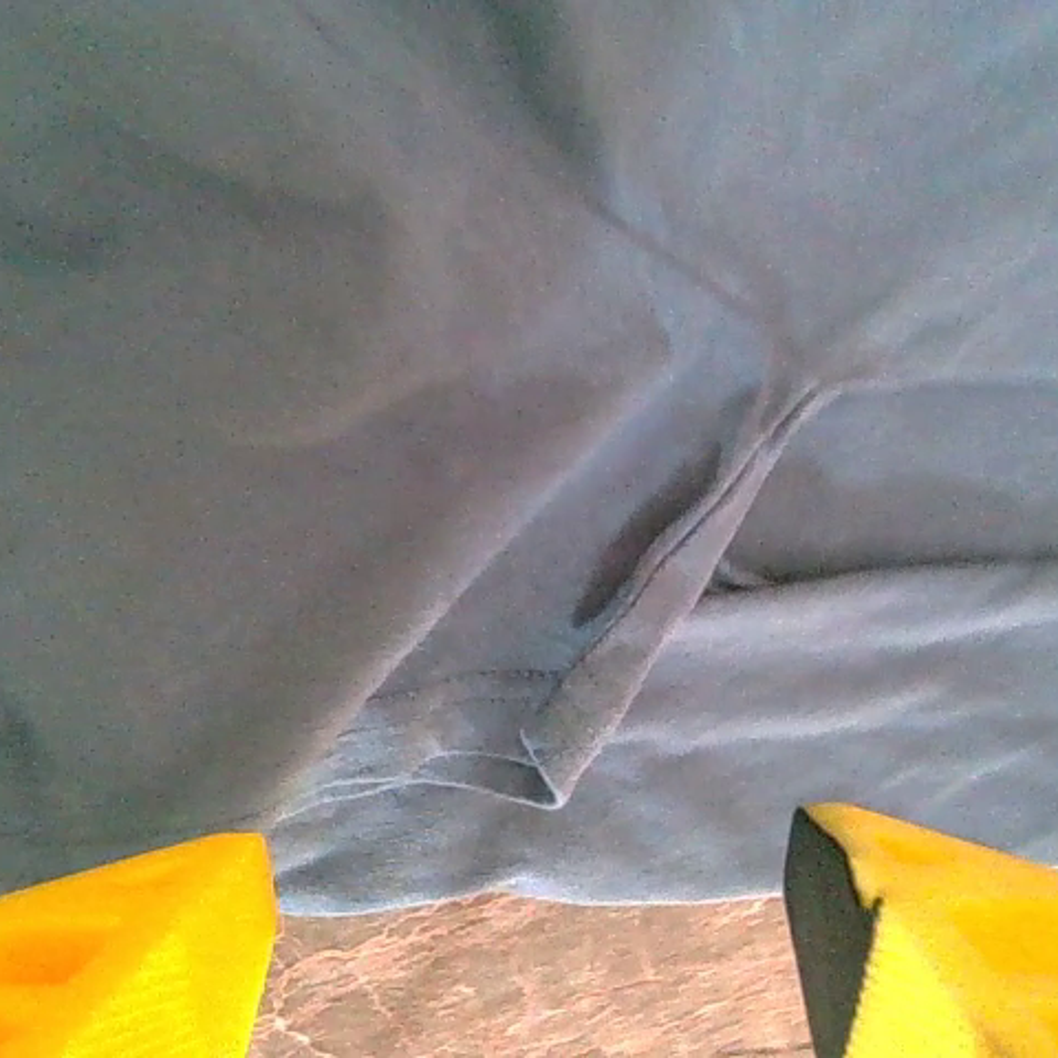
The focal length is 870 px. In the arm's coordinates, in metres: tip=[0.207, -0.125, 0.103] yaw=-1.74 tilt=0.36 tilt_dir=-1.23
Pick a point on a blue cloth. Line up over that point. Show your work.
Blue cloth: pixel (481, 439)
Where the gripper would land: (388, 581)
Offset right in the image ≈ 0.021 m
Offset up in the image ≈ 0.029 m
Image right, in the arm's axes = (cos(yaw), sin(yaw)) = (cos(-1.74), sin(-1.74)) = (-0.168, -0.986)
Image up, in the arm's axes = (-sin(yaw), cos(yaw)) = (0.986, -0.168)
Move = offset right × image right + offset up × image up = 0.021 × (-0.168, -0.986) + 0.029 × (0.986, -0.168) = (0.025, -0.026) m
New position = tip + move = (0.207, -0.125) + (0.025, -0.026) = (0.232, -0.151) m
Distance to move = √(0.025² + (-0.026)²) = 0.036 m
Lined up already (within 0.02 m)? 0.036 ≥ 0.02, so no
